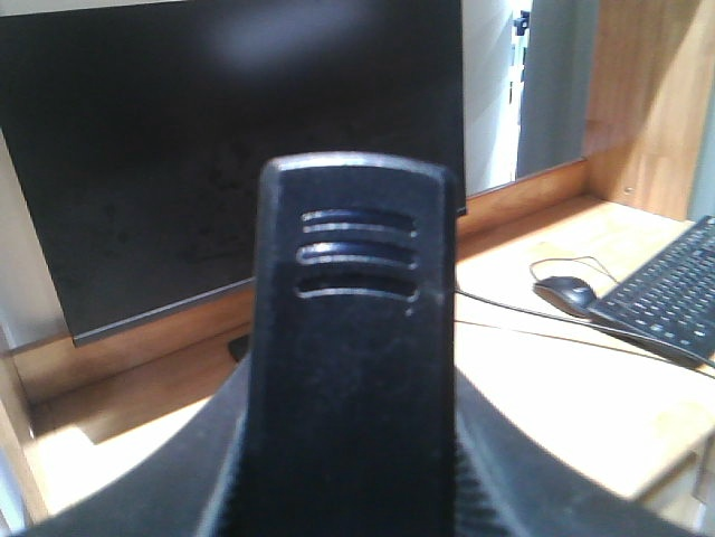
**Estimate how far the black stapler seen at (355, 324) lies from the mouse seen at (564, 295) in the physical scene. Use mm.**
817 millimetres

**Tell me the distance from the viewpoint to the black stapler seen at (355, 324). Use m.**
0.080 metres

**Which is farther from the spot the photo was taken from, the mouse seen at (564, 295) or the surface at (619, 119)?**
the surface at (619, 119)

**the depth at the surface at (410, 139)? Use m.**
0.726 metres

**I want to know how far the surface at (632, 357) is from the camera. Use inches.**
27.5 inches

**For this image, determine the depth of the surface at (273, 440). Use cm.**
7.8 centimetres

